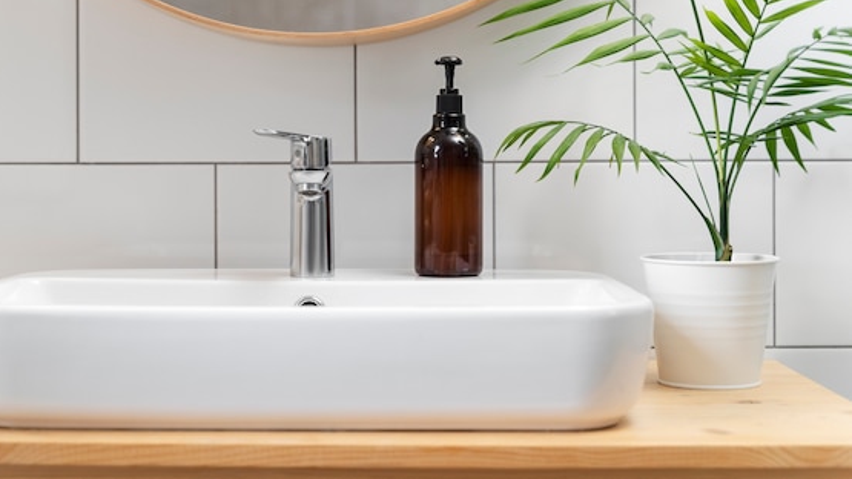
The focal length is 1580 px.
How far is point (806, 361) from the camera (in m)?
1.699
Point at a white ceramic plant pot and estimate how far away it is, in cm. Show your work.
Position in the image: (710, 318)
Edges: (706, 255), (716, 389)
Size in pixels = sqrt((716 - 706)^2 + (389 - 255)^2) = 134 px
Physical size: about 12.8 cm
Depth = focal length * physical size / size in pixels = 1580 * 12.8 / 134 = 150.9 cm
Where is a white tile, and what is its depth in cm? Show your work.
Position in the image: (484, 83)
Edges: (358, 99), (631, 68)
Size in pixels = sqrt((631 - 358)^2 + (99 - 68)^2) = 275 px
Physical size: about 29.7 cm
Depth = focal length * physical size / size in pixels = 1580 * 29.7 / 275 = 170.6 cm
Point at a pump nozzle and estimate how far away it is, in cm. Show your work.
Position in the image: (449, 92)
Edges: (449, 57), (449, 112)
Size in pixels = 112 - 57 = 55 px
Physical size: about 5.6 cm
Depth = focal length * physical size / size in pixels = 1580 * 5.6 / 55 = 160.9 cm
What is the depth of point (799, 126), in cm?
155.7
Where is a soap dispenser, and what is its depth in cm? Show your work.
Position in the image: (449, 189)
Edges: (447, 275), (449, 57)
Size in pixels = sqrt((449 - 447)^2 + (275 - 57)^2) = 218 px
Physical size: about 22.1 cm
Depth = focal length * physical size / size in pixels = 1580 * 22.1 / 218 = 160.2 cm
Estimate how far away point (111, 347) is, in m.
1.333
